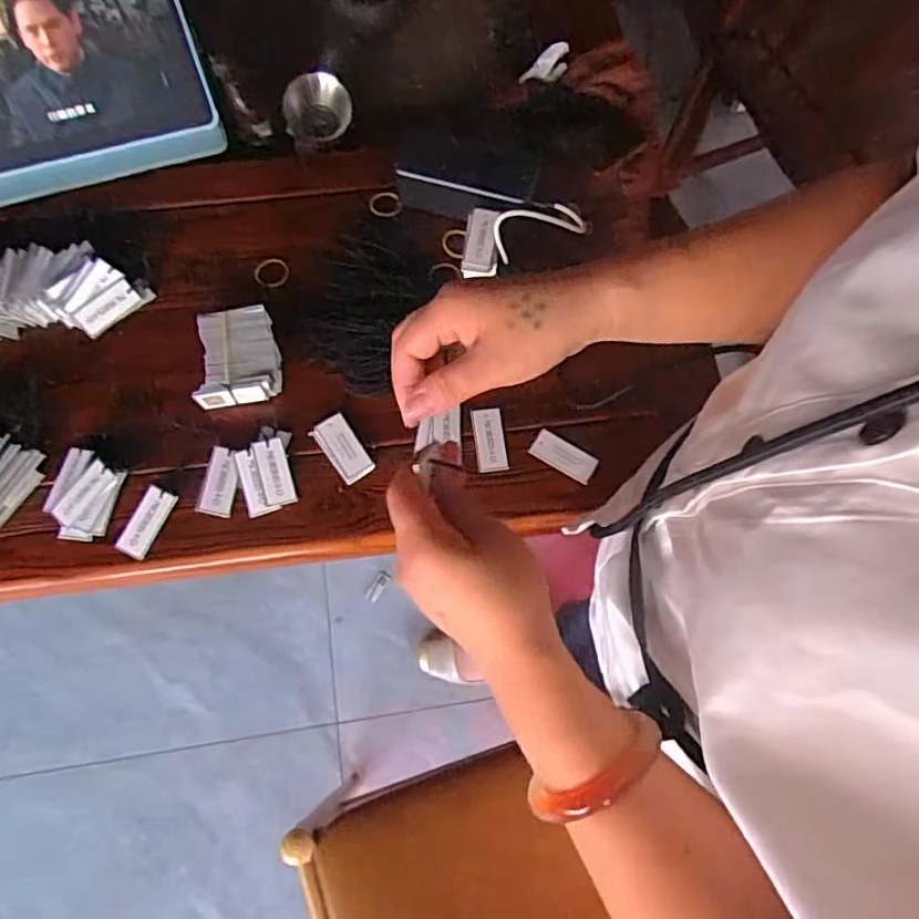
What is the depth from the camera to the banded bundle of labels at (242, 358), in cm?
57.3
